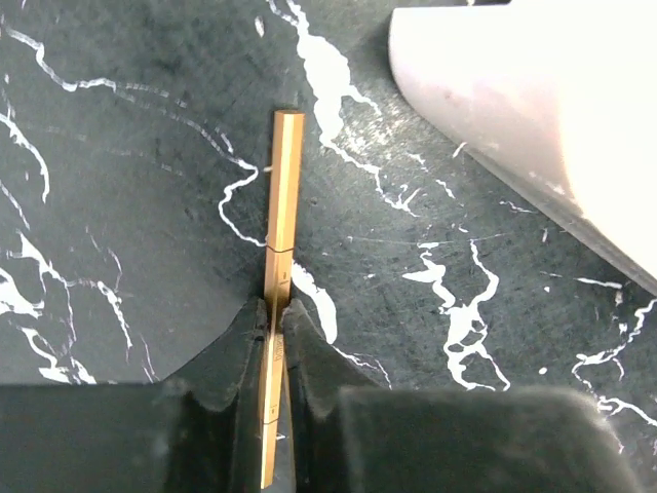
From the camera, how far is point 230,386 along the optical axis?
7.3 cm

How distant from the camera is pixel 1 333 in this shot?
13.8 cm

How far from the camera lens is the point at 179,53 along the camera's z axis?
0.356ft

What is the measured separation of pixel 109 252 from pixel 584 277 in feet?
0.517

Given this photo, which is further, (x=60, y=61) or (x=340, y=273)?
(x=340, y=273)

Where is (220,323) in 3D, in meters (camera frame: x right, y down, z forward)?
(-0.037, 0.026, 0.148)

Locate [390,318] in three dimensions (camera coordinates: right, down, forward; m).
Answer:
(0.021, 0.025, 0.158)

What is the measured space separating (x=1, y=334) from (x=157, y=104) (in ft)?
0.320

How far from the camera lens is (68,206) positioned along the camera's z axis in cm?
12.2

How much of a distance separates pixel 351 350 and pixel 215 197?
0.246 feet

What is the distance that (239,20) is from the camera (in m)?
0.107

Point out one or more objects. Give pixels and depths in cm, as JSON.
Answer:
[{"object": "gold-tan pencil", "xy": [282, 195], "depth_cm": 12.6}]

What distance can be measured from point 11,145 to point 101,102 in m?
0.028

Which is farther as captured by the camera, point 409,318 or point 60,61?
point 409,318

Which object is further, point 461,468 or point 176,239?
point 176,239

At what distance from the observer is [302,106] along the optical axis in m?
0.119

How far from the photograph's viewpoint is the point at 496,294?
0.521 ft

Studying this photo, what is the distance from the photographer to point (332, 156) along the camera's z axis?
12.7 cm
